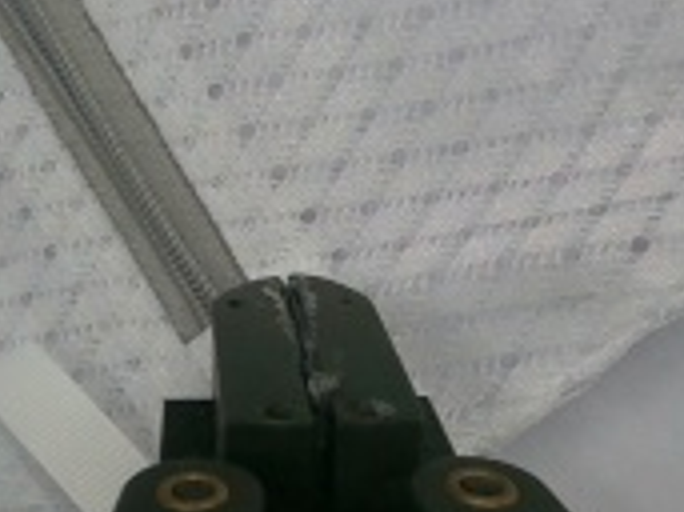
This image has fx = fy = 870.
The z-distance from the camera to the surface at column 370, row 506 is 7 centimetres.
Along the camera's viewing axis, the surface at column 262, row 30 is 13 centimetres out.
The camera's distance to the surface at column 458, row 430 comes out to 10 centimetres.
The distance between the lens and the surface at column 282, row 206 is 12 centimetres.
